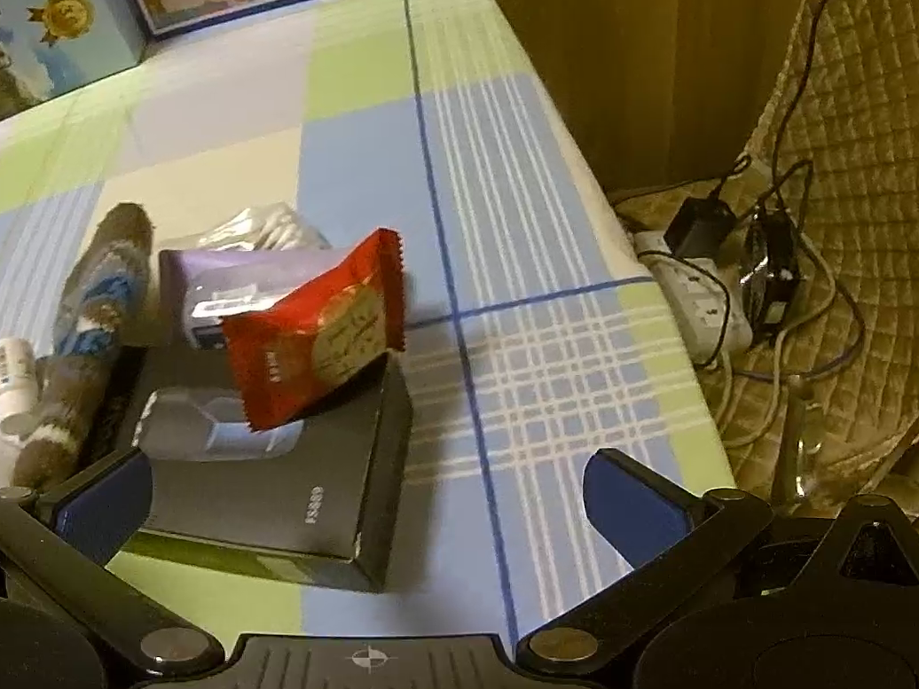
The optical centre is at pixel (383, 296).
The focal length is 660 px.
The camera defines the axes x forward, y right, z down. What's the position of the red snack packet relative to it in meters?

(0.208, -0.022, 0.018)

